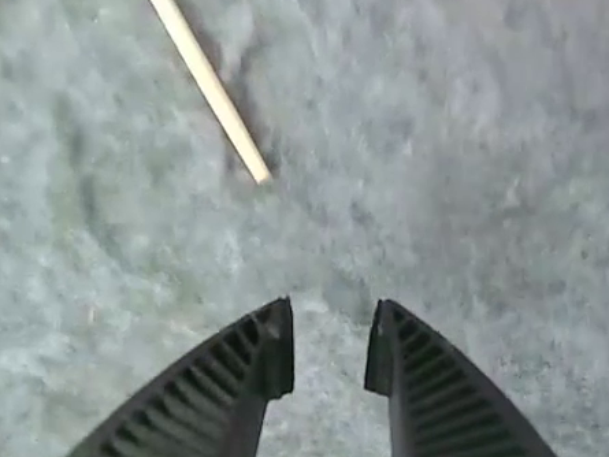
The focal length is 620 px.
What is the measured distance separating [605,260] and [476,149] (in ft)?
0.16

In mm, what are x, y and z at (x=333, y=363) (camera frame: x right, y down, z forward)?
(9, 40, 183)

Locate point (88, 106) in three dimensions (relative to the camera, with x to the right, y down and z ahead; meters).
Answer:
(-0.066, -0.038, 0.194)

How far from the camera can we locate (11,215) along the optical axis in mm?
197

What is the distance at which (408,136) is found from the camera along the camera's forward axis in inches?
7.09

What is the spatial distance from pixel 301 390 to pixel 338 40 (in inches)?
4.13

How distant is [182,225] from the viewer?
7.43 inches

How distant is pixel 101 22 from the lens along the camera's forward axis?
0.636 ft

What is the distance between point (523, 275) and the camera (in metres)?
0.18

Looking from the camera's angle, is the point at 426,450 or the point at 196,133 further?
the point at 196,133

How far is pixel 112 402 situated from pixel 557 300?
13.6cm

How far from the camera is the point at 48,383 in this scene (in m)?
0.19

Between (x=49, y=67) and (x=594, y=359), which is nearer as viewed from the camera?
(x=594, y=359)

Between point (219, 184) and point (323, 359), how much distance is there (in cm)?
6.1

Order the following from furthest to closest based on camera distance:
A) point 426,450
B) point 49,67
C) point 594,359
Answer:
point 49,67, point 594,359, point 426,450

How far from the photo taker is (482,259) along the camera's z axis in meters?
0.18

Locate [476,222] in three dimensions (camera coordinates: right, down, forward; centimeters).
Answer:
(5.0, -0.2, 17.8)

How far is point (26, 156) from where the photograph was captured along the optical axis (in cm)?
19.6

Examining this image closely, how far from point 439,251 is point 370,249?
2.1cm

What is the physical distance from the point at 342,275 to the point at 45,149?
0.10 meters

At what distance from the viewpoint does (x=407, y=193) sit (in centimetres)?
18.0

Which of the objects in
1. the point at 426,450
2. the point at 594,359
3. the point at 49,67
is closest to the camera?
the point at 426,450

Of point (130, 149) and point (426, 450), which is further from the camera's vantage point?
point (130, 149)
